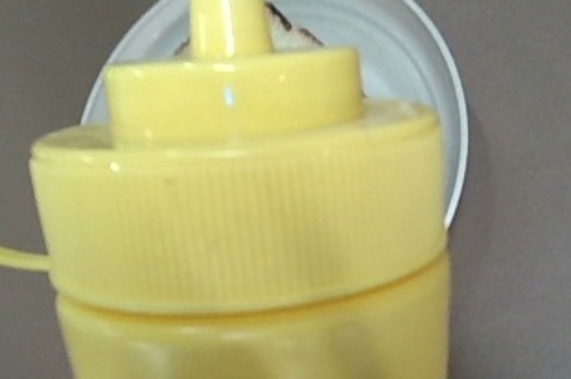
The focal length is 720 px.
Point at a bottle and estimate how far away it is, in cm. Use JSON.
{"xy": [247, 234], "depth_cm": 7.9}
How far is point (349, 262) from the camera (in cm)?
8.4
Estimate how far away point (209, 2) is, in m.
0.089
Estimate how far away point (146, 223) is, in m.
0.079
